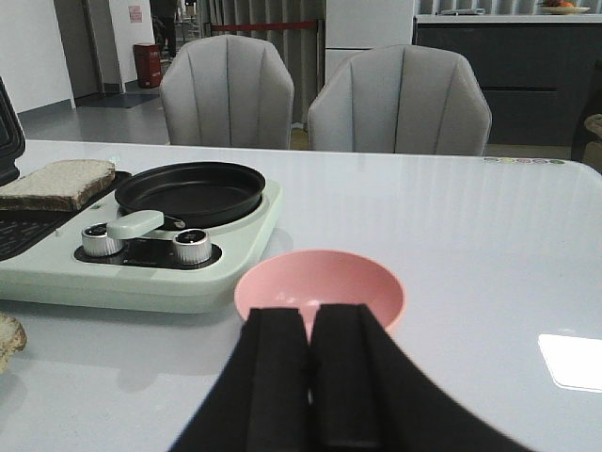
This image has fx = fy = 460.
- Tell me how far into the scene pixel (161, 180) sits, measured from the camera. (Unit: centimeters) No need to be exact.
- 57 cm.
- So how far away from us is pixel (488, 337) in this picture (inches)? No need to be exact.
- 16 in.
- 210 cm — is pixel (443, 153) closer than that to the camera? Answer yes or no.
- Yes.
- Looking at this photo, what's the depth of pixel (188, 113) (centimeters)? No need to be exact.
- 175 cm.
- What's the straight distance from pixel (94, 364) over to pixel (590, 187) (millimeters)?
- 721 mm.
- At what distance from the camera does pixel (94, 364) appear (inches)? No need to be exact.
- 15 in.
